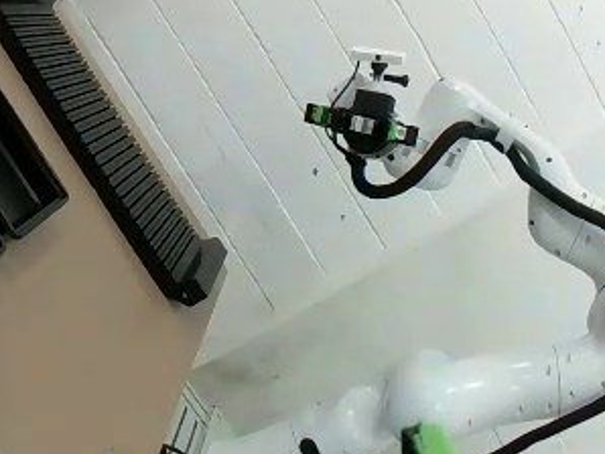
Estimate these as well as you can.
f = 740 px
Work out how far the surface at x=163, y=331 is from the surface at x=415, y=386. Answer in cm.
Roughly 35.8 centimeters
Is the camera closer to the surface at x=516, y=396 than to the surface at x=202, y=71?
Yes
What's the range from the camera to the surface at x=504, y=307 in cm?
Roughly 200.6 centimeters
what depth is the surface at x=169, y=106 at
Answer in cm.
Roughly 201.0 centimeters
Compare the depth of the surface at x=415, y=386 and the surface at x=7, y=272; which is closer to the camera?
The surface at x=7, y=272
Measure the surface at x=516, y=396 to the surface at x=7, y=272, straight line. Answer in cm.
Roughly 65.7 centimeters
